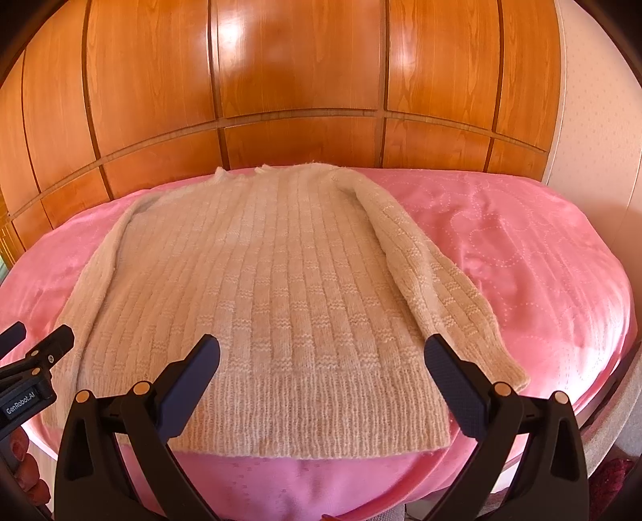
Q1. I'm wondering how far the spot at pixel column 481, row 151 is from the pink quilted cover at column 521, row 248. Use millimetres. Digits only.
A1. 418

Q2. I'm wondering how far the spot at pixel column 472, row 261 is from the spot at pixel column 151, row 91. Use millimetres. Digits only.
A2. 710

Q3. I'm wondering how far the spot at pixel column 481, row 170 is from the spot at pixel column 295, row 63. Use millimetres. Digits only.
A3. 629

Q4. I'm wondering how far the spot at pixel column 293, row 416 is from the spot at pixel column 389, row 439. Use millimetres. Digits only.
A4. 85

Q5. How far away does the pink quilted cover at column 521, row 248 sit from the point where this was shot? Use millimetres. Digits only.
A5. 335

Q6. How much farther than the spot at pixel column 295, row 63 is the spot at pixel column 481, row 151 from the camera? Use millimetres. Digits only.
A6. 195

